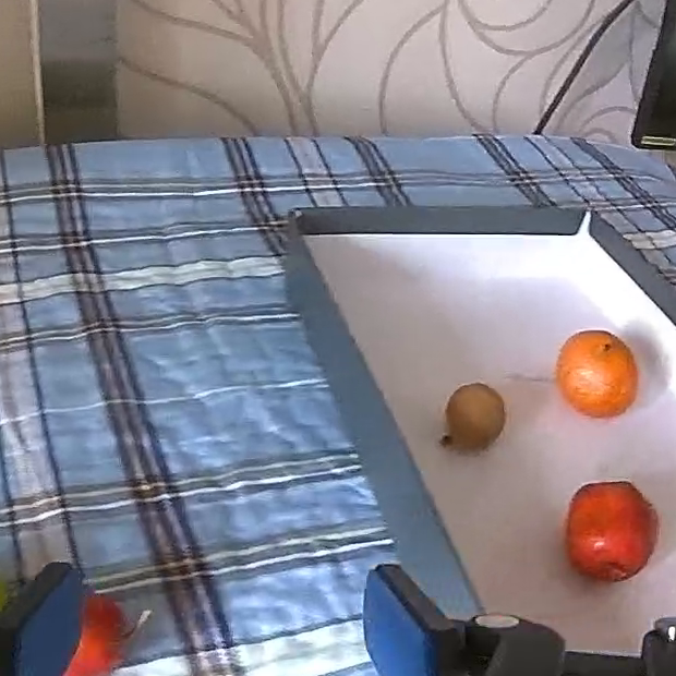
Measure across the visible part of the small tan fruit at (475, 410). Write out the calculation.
Physical span ≈ 2.6 cm
Opposite edges: (471, 452), (479, 382)
Span in the image = √((479 - 471)² + (452 - 382)²) = 70 px
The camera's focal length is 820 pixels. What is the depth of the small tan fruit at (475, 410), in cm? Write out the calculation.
Distance from the camera = focal length × physical span / span in the image = 820 × 2.6 / 70 = 30.5 cm
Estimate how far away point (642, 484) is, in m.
0.295
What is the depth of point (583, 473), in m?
0.301
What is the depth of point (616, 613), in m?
0.248
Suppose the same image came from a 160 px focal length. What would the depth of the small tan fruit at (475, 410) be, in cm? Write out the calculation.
Distance from the camera = focal length × physical span / span in the image = 160 × 2.6 / 70 = 5.9 cm
